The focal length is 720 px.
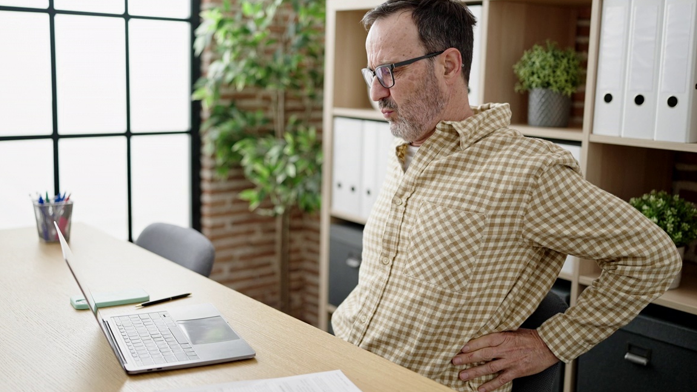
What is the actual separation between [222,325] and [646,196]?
53.1 inches

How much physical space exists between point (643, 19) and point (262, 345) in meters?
1.40

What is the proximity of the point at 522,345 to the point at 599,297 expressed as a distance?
7.8 inches

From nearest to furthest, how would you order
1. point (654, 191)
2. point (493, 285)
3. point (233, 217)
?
point (493, 285) < point (654, 191) < point (233, 217)

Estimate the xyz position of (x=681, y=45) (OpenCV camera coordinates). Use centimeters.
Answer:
(90, -41, 196)

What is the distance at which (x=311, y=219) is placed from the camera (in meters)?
4.03

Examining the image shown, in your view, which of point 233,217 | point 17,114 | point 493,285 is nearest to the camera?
point 493,285

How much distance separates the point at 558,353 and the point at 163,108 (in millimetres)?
2570

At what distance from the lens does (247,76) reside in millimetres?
3334

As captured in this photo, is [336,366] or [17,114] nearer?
[336,366]

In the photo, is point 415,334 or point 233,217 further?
point 233,217

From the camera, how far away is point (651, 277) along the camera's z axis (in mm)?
1532

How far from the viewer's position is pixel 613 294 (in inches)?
61.9

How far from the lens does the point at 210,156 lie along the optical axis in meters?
3.69

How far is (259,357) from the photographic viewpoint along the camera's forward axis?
139cm

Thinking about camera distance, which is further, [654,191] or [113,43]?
[113,43]

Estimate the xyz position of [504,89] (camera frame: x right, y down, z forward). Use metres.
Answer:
(0.55, -0.37, 2.54)

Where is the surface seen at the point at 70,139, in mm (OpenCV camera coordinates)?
(-1284, -260, 3337)

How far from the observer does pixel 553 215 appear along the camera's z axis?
1.56 m

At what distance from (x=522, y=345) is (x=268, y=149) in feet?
6.76

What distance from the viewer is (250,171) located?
139 inches

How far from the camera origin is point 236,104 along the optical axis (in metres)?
3.68

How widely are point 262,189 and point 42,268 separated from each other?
153 centimetres
